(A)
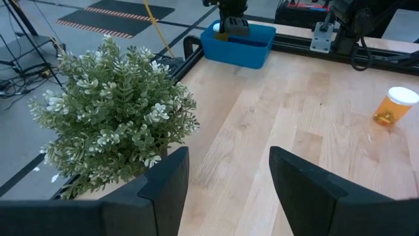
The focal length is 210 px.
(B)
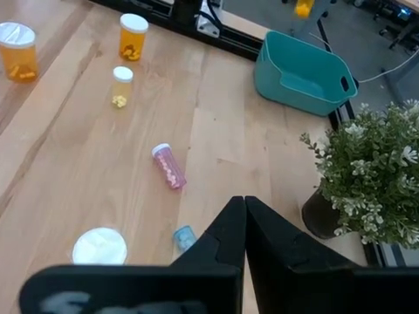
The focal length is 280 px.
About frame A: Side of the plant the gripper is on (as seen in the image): right
